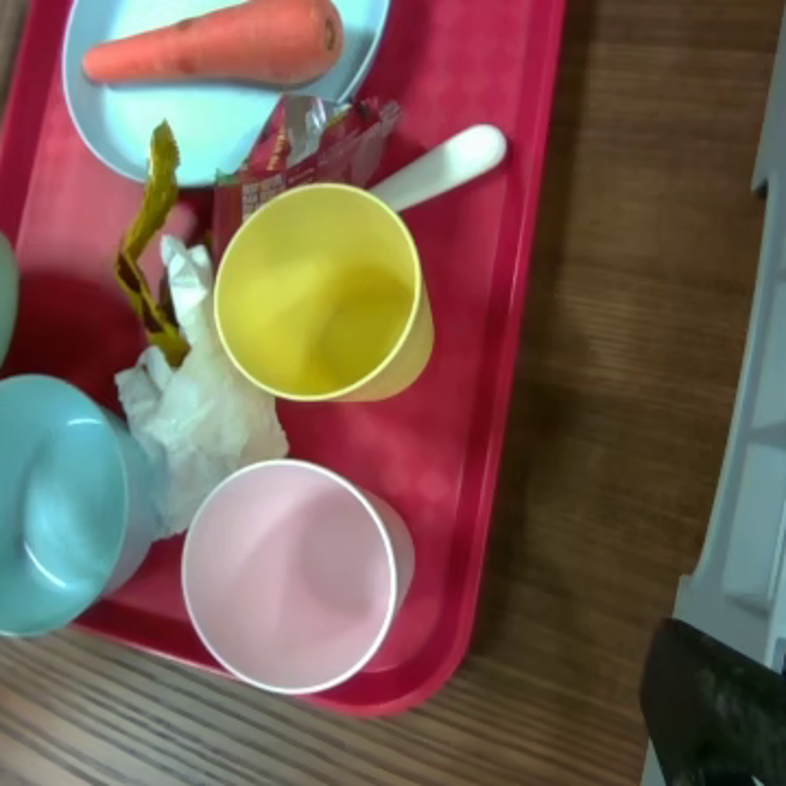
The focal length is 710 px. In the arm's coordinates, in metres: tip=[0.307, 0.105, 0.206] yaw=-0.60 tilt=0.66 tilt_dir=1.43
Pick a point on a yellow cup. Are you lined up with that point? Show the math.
Yellow cup: pixel (322, 308)
Going straight down, the gripper lands at: (468, 555)
Offset right in the image ≈ -0.060 m
Offset up in the image ≈ 0.105 m
Image right, in the arm's axes = (cos(yaw), sin(yaw)) = (cos(-0.60), sin(-0.60)) = (0.825, -0.565)
Image up, in the arm's axes = (-sin(yaw), cos(yaw)) = (0.565, 0.825)
Move = offset right × image right + offset up × image up = -0.060 × (0.825, -0.565) + 0.105 × (0.565, 0.825) = (0.010, 0.121) m
Target = tip + move = (0.307, 0.105) + (0.010, 0.121) = (0.317, 0.226) m
Length of the move = √(0.010² + 0.121²) = 0.121 m
Lined up (within 0.02 m)? 0.121 ≥ 0.02, so no
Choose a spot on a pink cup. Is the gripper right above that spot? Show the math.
Pink cup: pixel (298, 546)
Going straight down, the gripper lands at: (468, 555)
Offset right in the image ≈ -0.072 m
Offset up in the image ≈ 0.001 m
Image right, in the arm's axes = (cos(yaw), sin(yaw)) = (cos(-0.60), sin(-0.60)) = (0.825, -0.565)
Image up, in the arm's axes = (-sin(yaw), cos(yaw)) = (0.565, 0.825)
Move = offset right × image right + offset up × image up = -0.072 × (0.825, -0.565) + 0.001 × (0.565, 0.825) = (-0.059, 0.042) m
Target = tip + move = (0.307, 0.105) + (-0.059, 0.042) = (0.248, 0.147) m
Length of the move = √((-0.059)² + 0.042²) = 0.072 m
Lined up (within 0.02 m)? 0.072 ≥ 0.02, so no
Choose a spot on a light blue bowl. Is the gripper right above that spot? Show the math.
Light blue bowl: pixel (40, 481)
Going straight down, the gripper lands at: (468, 555)
Offset right in the image ≈ -0.225 m
Offset up in the image ≈ 0.030 m
Image right, in the arm's axes = (cos(yaw), sin(yaw)) = (cos(-0.60), sin(-0.60)) = (0.825, -0.565)
Image up, in the arm's axes = (-sin(yaw), cos(yaw)) = (0.565, 0.825)
Move = offset right × image right + offset up × image up = -0.225 × (0.825, -0.565) + 0.030 × (0.565, 0.825) = (-0.169, 0.152) m
Target = tip + move = (0.307, 0.105) + (-0.169, 0.152) = (0.138, 0.257) m
Length of the move = √((-0.169)² + 0.152²) = 0.227 m
Lined up (within 0.02 m)? 0.227 ≥ 0.02, so no
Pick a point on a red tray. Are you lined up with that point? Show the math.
Red tray: pixel (468, 55)
Going straight down, the gripper lands at: (468, 555)
Offset right in the image ≈ 0.005 m
Offset up in the image ≈ 0.225 m
Image right, in the arm's axes = (cos(yaw), sin(yaw)) = (cos(-0.60), sin(-0.60)) = (0.825, -0.565)
Image up, in the arm's axes = (-sin(yaw), cos(yaw)) = (0.565, 0.825)
Move = offset right × image right + offset up × image up = 0.005 × (0.825, -0.565) + 0.225 × (0.565, 0.825) = (0.131, 0.183) m
Target = tip + move = (0.307, 0.105) + (0.131, 0.183) = (0.438, 0.288) m
Length of the move = √(0.131² + 0.183²) = 0.225 m
Lined up (within 0.02 m)? 0.225 ≥ 0.02, so no
